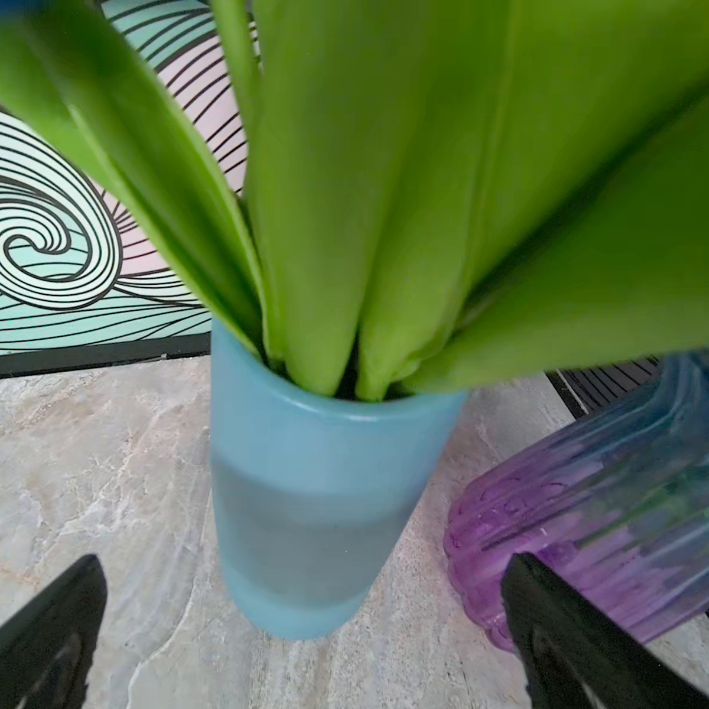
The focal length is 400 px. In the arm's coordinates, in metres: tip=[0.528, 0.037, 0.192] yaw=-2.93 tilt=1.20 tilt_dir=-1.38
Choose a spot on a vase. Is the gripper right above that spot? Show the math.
Vase: pixel (686, 488)
Spot straight below the gripper: (274, 673)
Gap right in the picture ≈ 0.135 m
Gap up in the picture ≈ 0.035 m
Picture right, in the arm's axes = (cos(yaw), sin(yaw)) = (cos(-2.93), sin(-2.93)) = (-0.978, -0.210)
Picture up, in the arm's axes = (-sin(yaw), cos(yaw)) = (0.210, -0.978)
Move = gap right × picture right + gap up × picture up = 0.135 × (-0.978, -0.210) + 0.035 × (0.210, -0.978) = (-0.125, -0.063) m
Target = tip + move = (0.528, 0.037) + (-0.125, -0.063) = (0.403, -0.026) m
Length of the move = √((-0.125)² + (-0.063)²) = 0.140 m
Lined up (within 0.02 m)? 0.140 ≥ 0.02, so no
